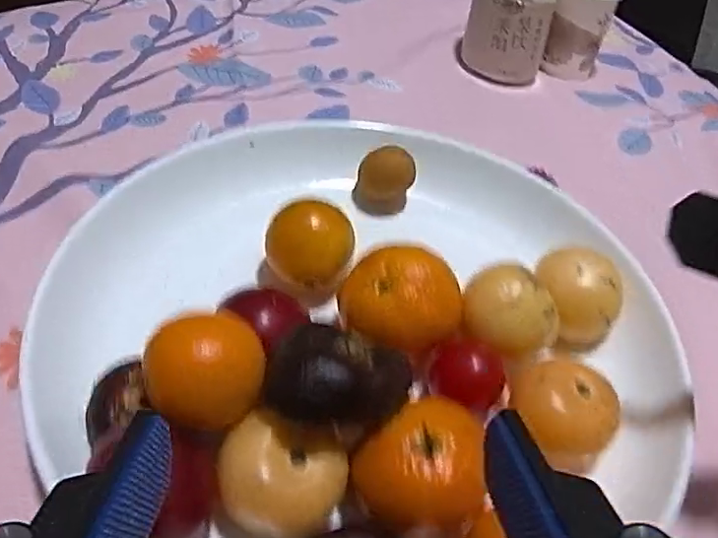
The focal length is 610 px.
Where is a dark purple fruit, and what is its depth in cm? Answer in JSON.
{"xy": [335, 376], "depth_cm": 16.7}
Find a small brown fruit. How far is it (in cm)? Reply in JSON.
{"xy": [386, 176], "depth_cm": 29.1}
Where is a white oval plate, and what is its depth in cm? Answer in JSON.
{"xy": [187, 224], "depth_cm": 27.2}
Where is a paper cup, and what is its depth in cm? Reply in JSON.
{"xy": [581, 17], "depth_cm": 42.5}
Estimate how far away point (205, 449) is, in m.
0.170
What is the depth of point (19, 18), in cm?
46.8
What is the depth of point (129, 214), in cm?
25.5
